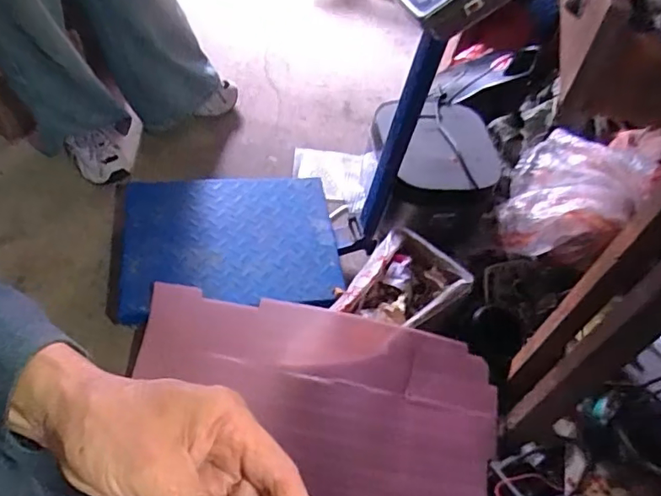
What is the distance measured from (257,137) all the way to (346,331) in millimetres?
820

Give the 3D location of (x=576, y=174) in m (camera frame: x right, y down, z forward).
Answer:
(0.498, -0.150, 1.122)

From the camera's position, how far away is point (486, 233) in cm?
135.0

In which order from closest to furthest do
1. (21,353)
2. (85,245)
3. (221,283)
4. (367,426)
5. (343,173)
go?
(21,353), (367,426), (221,283), (85,245), (343,173)

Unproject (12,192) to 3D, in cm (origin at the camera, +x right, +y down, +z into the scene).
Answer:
(-77.3, -13.4, 128.4)

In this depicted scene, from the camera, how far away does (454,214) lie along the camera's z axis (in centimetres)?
120.5

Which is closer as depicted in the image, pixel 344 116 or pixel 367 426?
pixel 367 426

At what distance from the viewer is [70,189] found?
125.7 centimetres

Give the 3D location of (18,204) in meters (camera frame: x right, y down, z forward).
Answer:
(-0.747, -0.104, 1.265)

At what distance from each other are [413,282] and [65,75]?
0.771m

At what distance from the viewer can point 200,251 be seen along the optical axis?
1.106 metres

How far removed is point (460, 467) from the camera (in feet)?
2.850

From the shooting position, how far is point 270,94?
1.561m

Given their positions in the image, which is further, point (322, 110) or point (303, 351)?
point (322, 110)

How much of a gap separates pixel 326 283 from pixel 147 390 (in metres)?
0.840

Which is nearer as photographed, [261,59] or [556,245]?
[556,245]

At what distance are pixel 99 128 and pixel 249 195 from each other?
1.240ft

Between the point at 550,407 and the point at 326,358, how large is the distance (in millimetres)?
360

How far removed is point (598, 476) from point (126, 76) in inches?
46.57

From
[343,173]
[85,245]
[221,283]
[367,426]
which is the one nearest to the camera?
[367,426]

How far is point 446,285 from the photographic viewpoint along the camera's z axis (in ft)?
3.418

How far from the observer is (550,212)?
42.76 inches

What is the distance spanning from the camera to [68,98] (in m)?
1.073
